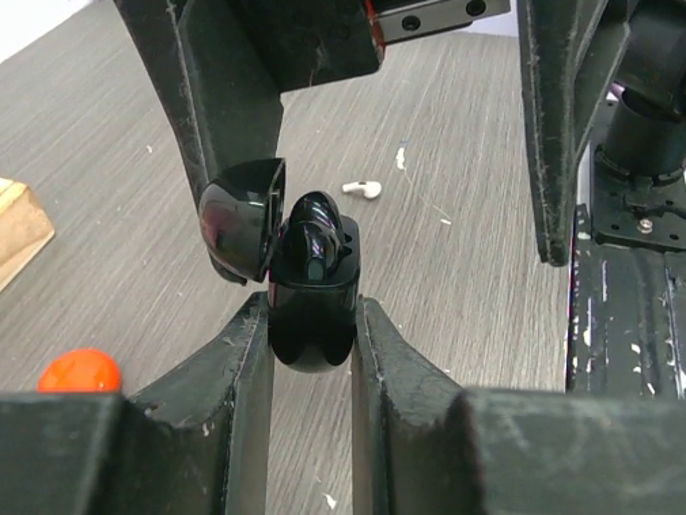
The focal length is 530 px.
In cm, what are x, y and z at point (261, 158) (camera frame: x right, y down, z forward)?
(-2.5, -3.1, 16.3)

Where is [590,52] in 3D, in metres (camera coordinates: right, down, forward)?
(0.066, -0.055, 0.143)

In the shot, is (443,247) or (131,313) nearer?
(131,313)

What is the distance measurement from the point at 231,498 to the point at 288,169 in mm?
430

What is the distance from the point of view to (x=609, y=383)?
1.088ft

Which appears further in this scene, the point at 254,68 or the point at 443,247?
the point at 443,247

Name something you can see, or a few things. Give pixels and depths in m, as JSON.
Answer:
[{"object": "white earbud", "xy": [360, 188], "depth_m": 0.457}, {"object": "black charging case", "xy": [314, 306], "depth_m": 0.110}]

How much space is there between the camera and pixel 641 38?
372 mm

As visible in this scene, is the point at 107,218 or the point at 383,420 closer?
the point at 383,420

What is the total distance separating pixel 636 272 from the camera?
0.391 m

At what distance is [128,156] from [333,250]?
17.98 inches

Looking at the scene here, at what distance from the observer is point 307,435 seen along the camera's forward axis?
31.2 centimetres

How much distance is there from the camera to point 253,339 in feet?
0.354

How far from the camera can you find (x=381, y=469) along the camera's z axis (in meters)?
0.073

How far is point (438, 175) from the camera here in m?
0.473

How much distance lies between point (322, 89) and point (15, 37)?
1.500 ft

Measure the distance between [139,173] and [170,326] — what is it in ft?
0.620

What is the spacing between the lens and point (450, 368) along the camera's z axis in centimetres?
34.1
